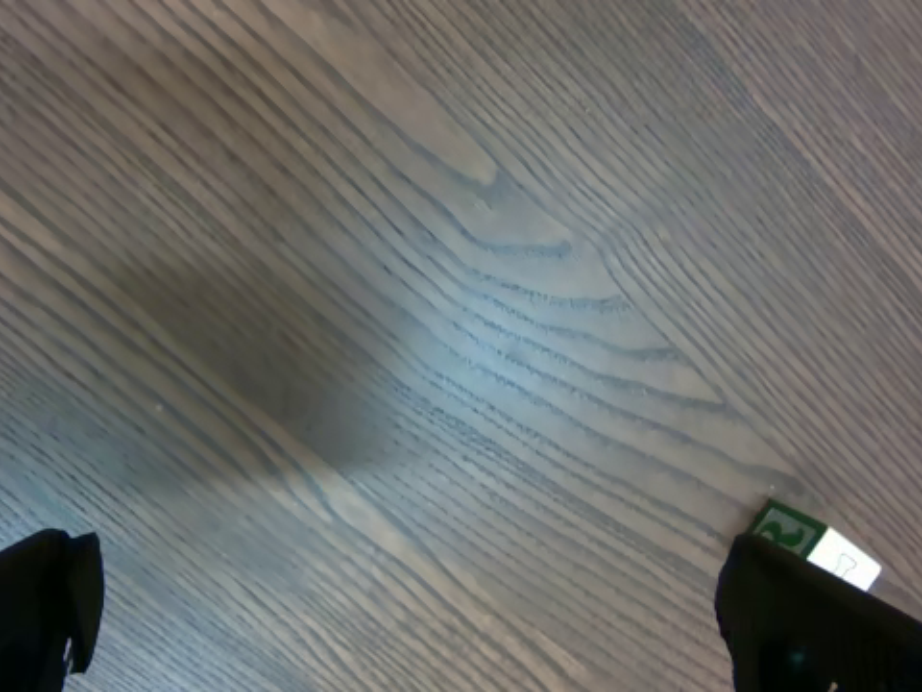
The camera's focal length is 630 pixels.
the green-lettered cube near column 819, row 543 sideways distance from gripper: Right: 165 mm.
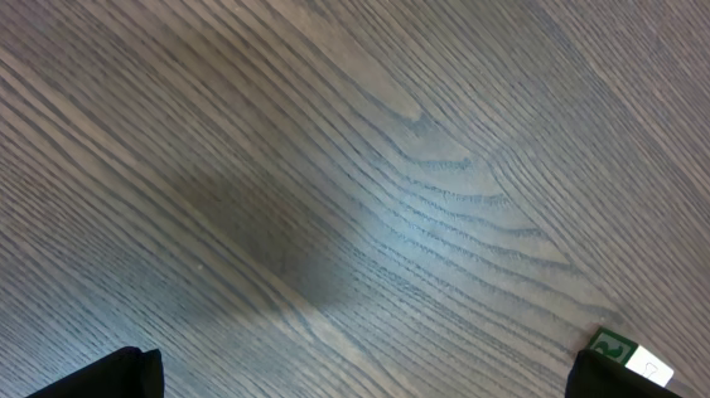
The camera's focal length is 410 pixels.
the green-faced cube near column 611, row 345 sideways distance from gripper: Right: 162 mm.
